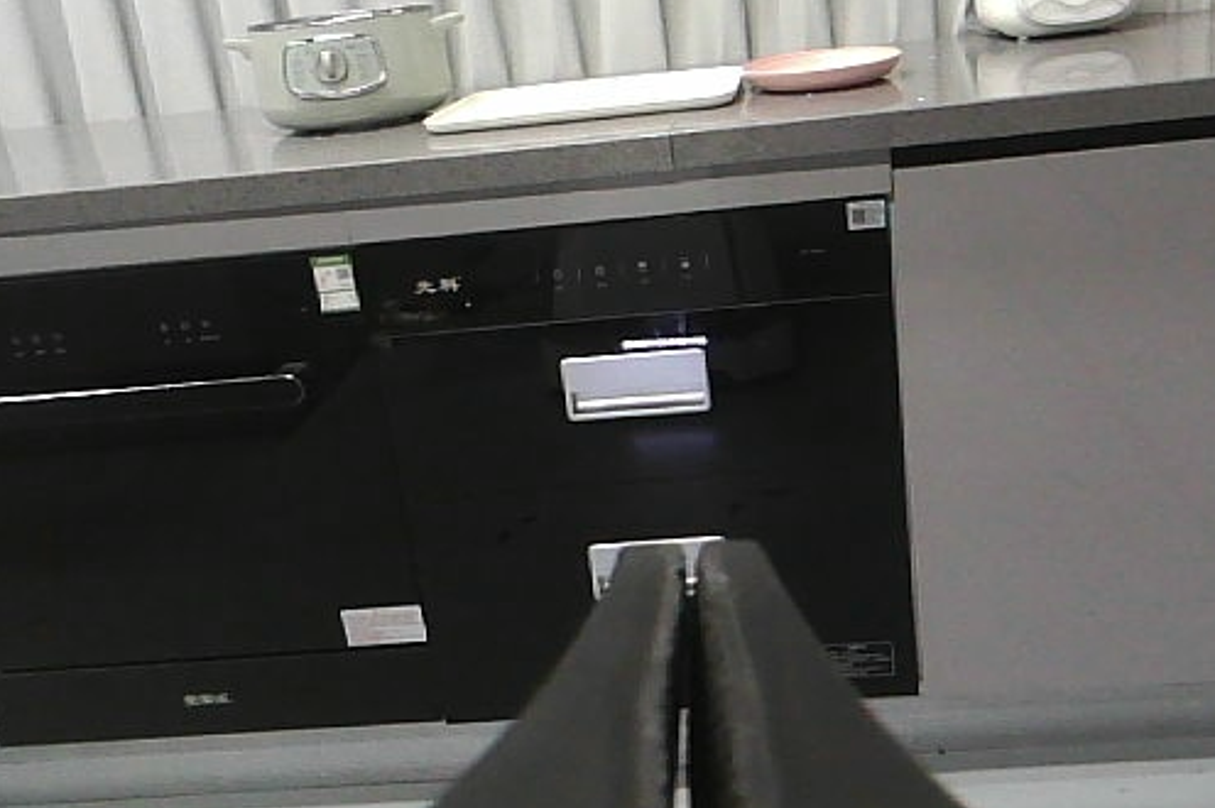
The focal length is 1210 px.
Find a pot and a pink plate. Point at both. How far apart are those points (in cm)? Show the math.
Pot: pixel (358, 67), depth ≈ 148.7 cm
Pink plate: pixel (804, 72), depth ≈ 140.1 cm
Offset in the image plane ≈ 53.7 cm
Depth offset = 148.7 - 140.1 = 8.6 cm
Total distance = √(offset in the image plane² + depth offset²) = √(53.7² + 8.6²) = 54.4 cm
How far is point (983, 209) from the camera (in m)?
1.280
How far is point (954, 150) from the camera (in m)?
1.264
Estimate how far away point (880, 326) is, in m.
1.337
